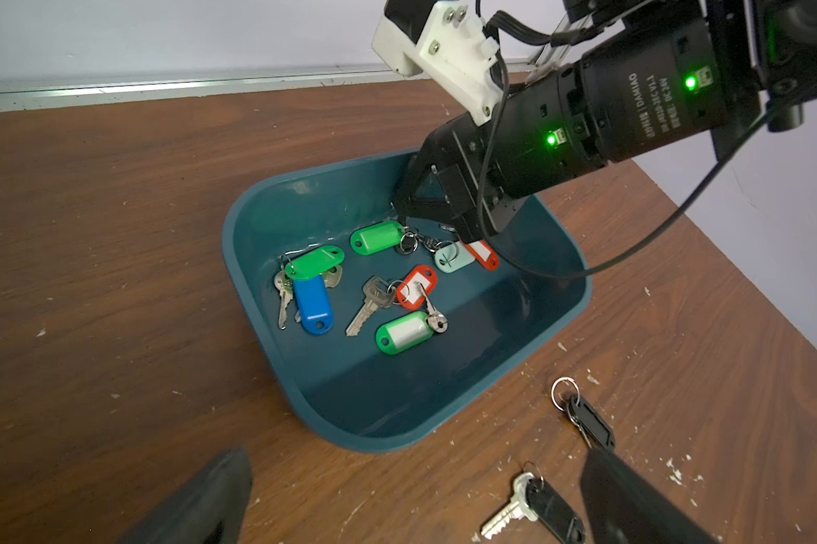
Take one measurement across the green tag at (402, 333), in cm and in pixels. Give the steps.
Physical size: about 4.1 cm
Opposite edges: (377, 344), (427, 323)
Size in pixels = sqrt((427 - 377)^2 + (344 - 323)^2) = 54 px
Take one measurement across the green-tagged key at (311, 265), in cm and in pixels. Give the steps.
Physical size: about 4.7 cm
Opposite edges: (288, 277), (342, 250)
Size in pixels = sqrt((342 - 288)^2 + (277 - 250)^2) = 60 px
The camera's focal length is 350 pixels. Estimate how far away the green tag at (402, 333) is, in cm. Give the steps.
Depth = focal length * physical size / size in pixels = 350 * 4.1 / 54 = 26.6 cm
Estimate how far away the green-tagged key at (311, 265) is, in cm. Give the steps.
Depth = focal length * physical size / size in pixels = 350 * 4.7 / 60 = 27.4 cm
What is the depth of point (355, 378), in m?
0.241
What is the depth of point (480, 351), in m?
0.285
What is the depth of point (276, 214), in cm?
24.1
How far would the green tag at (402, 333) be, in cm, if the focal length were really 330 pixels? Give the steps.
Depth = focal length * physical size / size in pixels = 330 * 4.1 / 54 = 25.1 cm
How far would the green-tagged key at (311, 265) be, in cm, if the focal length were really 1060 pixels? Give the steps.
Depth = focal length * physical size / size in pixels = 1060 * 4.7 / 60 = 83.0 cm
